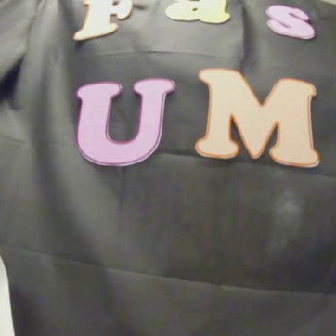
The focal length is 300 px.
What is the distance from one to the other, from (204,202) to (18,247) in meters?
0.540

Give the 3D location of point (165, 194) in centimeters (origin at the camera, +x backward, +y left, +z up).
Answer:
(-76.8, 0.6, -7.6)

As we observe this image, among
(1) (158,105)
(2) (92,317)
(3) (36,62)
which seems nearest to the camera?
(2) (92,317)

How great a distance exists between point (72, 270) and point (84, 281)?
4.8 centimetres

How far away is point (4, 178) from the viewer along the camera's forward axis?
33.07 inches

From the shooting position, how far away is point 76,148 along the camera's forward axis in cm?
85.6

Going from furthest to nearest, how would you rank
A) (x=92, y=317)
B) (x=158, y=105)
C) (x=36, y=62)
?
(x=36, y=62) → (x=158, y=105) → (x=92, y=317)

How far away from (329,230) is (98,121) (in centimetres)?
71.7

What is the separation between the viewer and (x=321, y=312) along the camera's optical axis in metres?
0.623

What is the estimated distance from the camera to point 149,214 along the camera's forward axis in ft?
2.488

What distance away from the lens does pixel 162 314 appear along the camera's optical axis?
665mm

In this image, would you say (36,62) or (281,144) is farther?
(36,62)

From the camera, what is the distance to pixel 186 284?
2.254 feet

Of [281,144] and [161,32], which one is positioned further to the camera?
[161,32]

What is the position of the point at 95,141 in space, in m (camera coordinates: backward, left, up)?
(-0.850, 0.205, 0.091)

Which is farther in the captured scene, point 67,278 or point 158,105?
point 158,105

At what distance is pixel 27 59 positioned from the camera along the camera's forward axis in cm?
97.9

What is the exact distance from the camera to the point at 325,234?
0.685 m

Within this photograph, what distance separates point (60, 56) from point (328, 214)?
3.367ft

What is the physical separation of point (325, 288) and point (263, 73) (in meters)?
0.698

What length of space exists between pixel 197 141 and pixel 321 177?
34.3 cm

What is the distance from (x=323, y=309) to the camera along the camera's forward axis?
2.050 ft

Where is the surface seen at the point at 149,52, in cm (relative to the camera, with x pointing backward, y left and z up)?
(-89.9, 5.3, 42.3)
